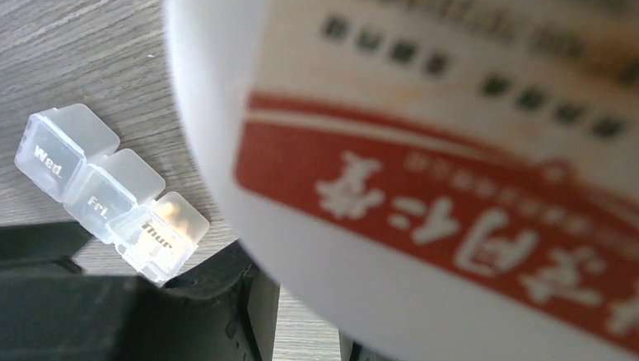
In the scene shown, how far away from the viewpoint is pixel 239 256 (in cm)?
9.3

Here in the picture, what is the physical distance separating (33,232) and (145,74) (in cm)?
9.0

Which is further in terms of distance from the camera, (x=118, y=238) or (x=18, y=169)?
(x=18, y=169)

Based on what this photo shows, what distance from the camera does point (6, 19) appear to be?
0.152 metres

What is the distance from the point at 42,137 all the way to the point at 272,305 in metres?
0.121

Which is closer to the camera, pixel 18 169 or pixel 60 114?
pixel 60 114

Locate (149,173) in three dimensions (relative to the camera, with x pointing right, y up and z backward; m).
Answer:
(-0.079, 0.003, -0.162)

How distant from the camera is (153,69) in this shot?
0.143 meters

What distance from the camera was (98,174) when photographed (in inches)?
5.83

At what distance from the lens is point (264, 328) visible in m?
0.096

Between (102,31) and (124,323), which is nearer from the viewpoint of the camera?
(124,323)

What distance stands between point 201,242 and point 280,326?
6.5cm

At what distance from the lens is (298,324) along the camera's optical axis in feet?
0.633

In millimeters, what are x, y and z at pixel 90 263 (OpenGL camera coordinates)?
(-143, -52, -219)

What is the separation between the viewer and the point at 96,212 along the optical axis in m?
0.158

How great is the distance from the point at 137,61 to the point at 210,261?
99 mm

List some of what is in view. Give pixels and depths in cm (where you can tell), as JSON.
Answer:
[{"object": "container", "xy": [109, 192], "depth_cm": 15.2}, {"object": "white pill bottle", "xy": [455, 143]}]

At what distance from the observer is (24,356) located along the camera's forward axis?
0.095 feet
